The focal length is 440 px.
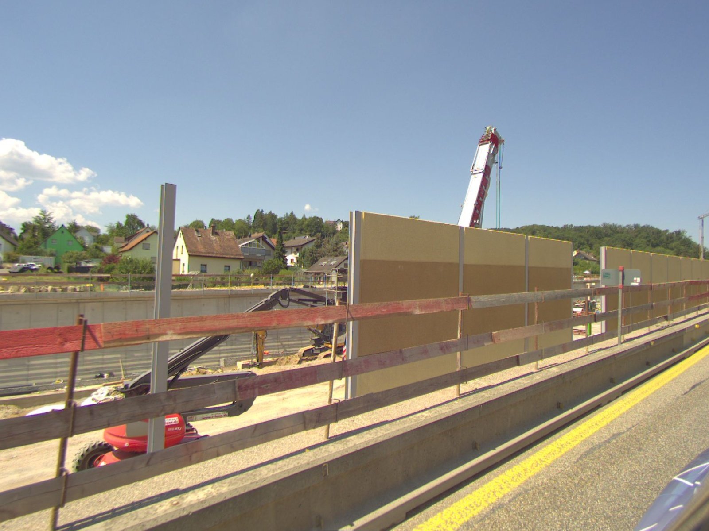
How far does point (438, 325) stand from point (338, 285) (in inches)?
135

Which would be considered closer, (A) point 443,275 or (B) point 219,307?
(A) point 443,275

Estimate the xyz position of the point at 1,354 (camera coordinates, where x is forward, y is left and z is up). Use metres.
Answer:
(22.52, 18.69, -4.53)

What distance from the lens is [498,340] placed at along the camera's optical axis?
16.6 m

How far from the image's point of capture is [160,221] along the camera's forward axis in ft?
26.9

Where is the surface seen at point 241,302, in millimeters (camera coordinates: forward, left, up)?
(33091, 8587, -2675)

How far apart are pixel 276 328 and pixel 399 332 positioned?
23.5 meters

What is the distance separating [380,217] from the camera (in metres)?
12.2

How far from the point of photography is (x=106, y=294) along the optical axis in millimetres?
26198

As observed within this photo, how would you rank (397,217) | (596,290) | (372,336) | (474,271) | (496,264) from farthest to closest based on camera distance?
(496,264), (474,271), (397,217), (372,336), (596,290)

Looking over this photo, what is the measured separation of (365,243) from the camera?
38.8ft

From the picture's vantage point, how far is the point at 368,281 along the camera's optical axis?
38.8ft

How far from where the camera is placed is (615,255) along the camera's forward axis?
86.6 feet

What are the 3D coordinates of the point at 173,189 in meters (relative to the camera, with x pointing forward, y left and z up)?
(8.17, 3.42, 1.39)

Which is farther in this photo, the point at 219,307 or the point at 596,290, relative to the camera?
the point at 219,307

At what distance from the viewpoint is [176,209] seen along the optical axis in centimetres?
821

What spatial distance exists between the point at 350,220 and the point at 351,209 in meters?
0.27

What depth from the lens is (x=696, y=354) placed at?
7.84m

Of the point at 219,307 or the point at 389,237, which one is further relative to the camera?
the point at 219,307

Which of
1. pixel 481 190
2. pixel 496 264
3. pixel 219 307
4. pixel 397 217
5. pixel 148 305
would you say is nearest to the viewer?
pixel 397 217

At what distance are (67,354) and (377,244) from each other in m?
21.8

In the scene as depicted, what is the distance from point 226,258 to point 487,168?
50223 millimetres

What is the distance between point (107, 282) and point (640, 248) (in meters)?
34.2
